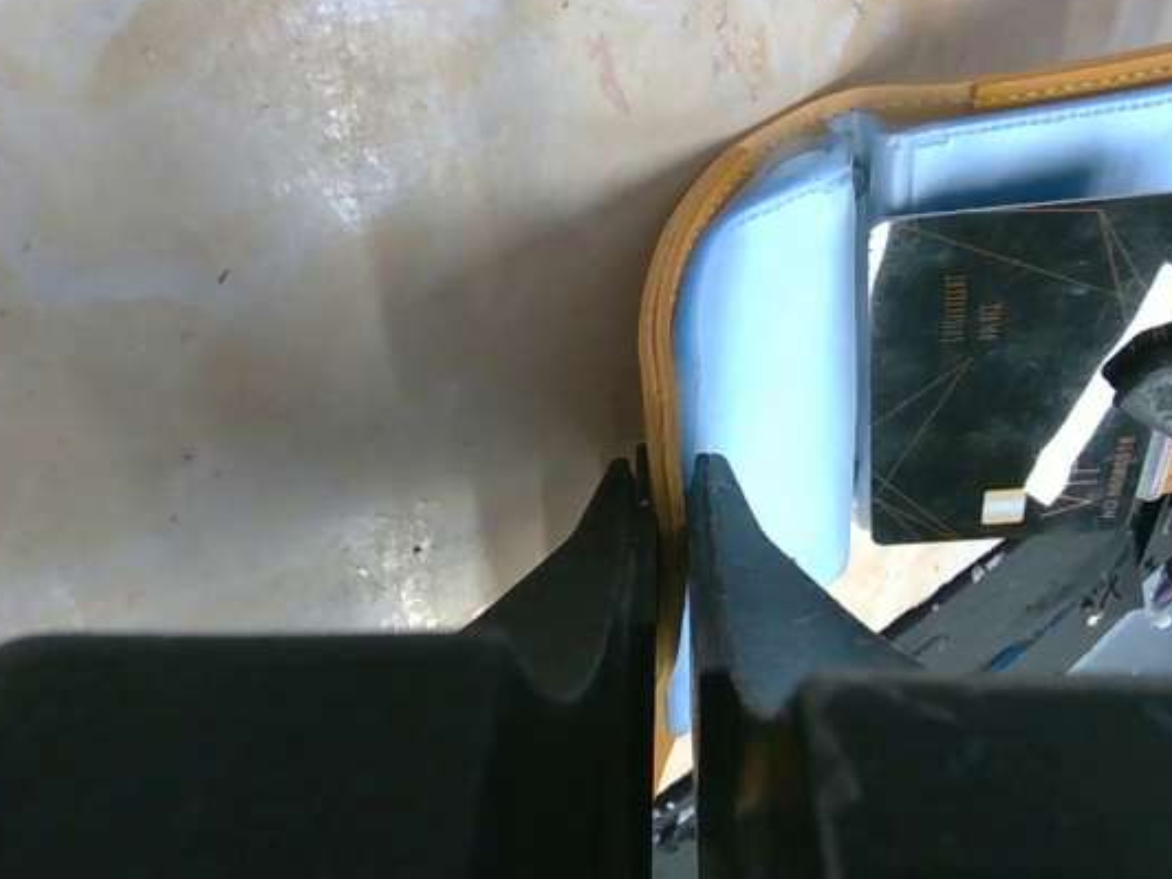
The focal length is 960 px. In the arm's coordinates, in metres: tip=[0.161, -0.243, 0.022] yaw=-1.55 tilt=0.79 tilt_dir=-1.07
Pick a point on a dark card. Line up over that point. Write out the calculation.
Dark card: pixel (1016, 289)
Going straight down, the gripper lands at: (623, 445)
Error right in the picture ≈ 0.061 m
Error up in the picture ≈ 0.020 m
Picture right, in the arm's axes = (cos(yaw), sin(yaw)) = (cos(-1.55), sin(-1.55)) = (0.021, -1.000)
Picture up, in the arm's axes = (-sin(yaw), cos(yaw)) = (1.000, 0.021)
Move = error right * picture right + error up * picture up = 0.061 * (0.021, -1.000) + 0.020 * (1.000, 0.021) = (0.021, -0.061) m
Goal = tip + move = (0.161, -0.243) + (0.021, -0.061) = (0.182, -0.304) m
Distance to move = sqrt(0.021^2 + (-0.061)^2) = 0.065 m
Lined up already (within 0.02 m)? 0.065 >= 0.02, so no
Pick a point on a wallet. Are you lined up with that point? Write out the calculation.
Wallet: pixel (1153, 122)
Going straight down, the gripper lands at: (623, 445)
Error right in the picture ≈ 0.080 m
Error up in the picture ≈ 0.047 m
Picture right, in the arm's axes = (cos(yaw), sin(yaw)) = (cos(-1.55), sin(-1.55)) = (0.021, -1.000)
Picture up, in the arm's axes = (-sin(yaw), cos(yaw)) = (1.000, 0.021)
Move = error right * picture right + error up * picture up = 0.080 * (0.021, -1.000) + 0.047 * (1.000, 0.021) = (0.049, -0.079) m
Goal = tip + move = (0.161, -0.243) + (0.049, -0.079) = (0.210, -0.322) m
Distance to move = sqrt(0.049^2 + (-0.079)^2) = 0.093 m
Lined up (within 0.02 m)? 0.093 >= 0.02, so no
